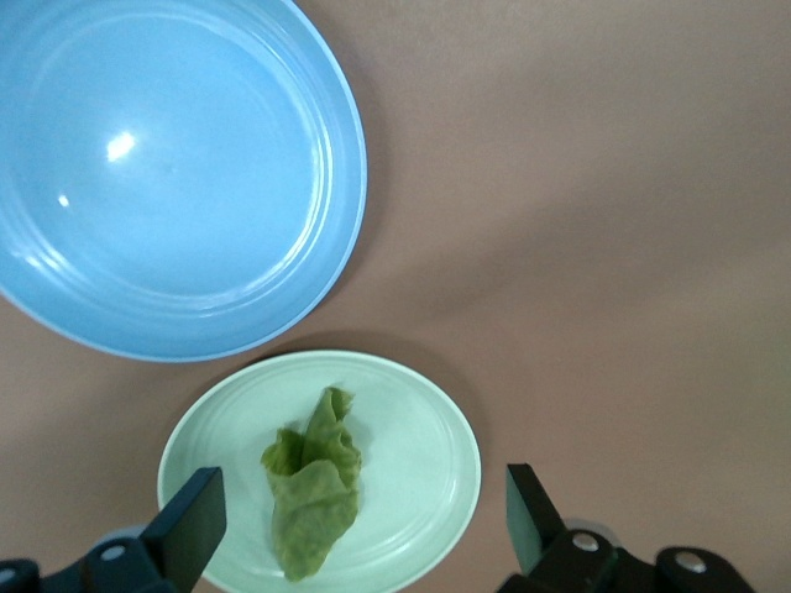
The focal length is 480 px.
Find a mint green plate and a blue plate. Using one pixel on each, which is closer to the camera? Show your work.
Mint green plate: pixel (413, 435), depth ≈ 30.9 cm
Blue plate: pixel (182, 145), depth ≈ 24.2 cm
Comparison: 24.2 < 30.9
Closer to the camera: blue plate
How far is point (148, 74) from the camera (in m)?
0.23
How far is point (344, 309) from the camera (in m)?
0.28
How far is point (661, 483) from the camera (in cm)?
36.1
